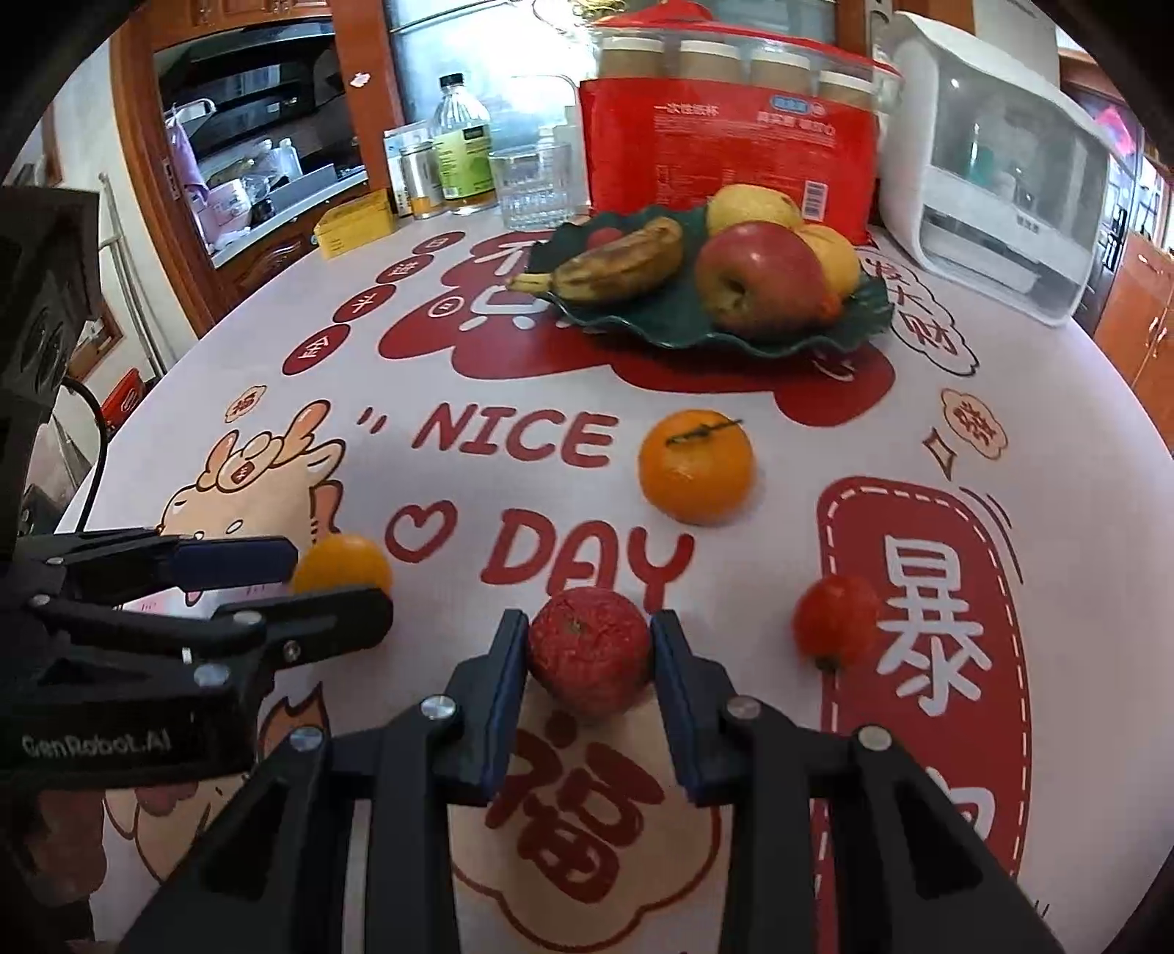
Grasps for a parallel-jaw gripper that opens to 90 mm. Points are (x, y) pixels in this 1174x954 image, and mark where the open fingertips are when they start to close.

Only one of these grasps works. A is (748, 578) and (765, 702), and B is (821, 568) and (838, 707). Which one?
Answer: B

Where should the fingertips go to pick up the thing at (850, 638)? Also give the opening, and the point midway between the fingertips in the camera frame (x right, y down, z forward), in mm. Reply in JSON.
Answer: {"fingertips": [[775, 578], [876, 687]], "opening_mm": 49, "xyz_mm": [73, 39, 120]}

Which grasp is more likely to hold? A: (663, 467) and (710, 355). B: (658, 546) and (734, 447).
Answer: B

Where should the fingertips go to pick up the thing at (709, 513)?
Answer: [[607, 475], [779, 503]]

